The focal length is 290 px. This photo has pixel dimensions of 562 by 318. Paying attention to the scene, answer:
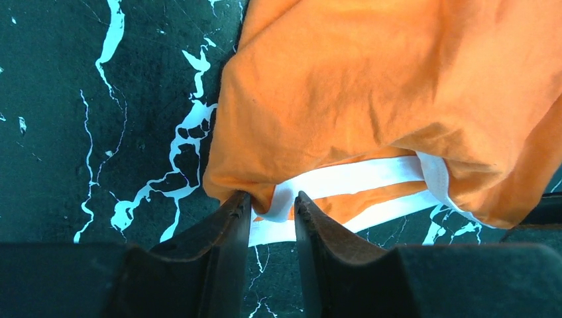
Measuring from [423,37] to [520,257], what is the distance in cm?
11.0

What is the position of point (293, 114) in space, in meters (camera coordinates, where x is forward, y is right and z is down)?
(0.119, 0.008, -0.019)

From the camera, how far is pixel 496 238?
242 mm

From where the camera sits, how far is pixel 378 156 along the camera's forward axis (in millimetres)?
169

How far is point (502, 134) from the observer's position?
0.131 metres

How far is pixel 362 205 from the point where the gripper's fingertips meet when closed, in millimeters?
66

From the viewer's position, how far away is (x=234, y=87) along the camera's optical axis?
0.390 feet

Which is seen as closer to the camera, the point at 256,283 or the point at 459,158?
the point at 459,158

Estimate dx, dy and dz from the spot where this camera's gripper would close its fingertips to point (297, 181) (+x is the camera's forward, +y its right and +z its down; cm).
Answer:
(0.8, 1.4, -0.7)

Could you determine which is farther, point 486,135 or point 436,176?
point 436,176

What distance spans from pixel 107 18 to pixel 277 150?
0.091m

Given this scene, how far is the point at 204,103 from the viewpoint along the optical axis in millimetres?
143

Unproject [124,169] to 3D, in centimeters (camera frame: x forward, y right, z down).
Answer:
(14.9, -7.9, 0.4)

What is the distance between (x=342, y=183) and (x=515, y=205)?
0.091m

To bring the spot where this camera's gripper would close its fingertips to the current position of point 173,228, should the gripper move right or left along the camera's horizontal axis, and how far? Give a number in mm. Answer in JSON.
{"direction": "left", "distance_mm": 59}

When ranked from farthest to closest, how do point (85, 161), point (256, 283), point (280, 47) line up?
1. point (256, 283)
2. point (85, 161)
3. point (280, 47)

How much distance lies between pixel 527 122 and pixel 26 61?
232 millimetres

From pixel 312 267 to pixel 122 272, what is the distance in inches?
2.07

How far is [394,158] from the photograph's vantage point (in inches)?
6.79

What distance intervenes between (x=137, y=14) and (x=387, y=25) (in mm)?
106

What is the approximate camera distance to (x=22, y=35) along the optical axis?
11.6 centimetres

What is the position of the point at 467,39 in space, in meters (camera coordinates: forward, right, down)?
(0.114, 0.077, -0.049)

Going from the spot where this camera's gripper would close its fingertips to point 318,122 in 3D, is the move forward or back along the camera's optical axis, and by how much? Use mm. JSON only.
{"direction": "back", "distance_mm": 30}

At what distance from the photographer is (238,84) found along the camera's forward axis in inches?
4.63

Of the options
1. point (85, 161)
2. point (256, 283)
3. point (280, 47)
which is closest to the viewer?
point (280, 47)

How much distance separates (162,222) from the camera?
6.60 inches

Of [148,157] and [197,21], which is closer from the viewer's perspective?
[197,21]
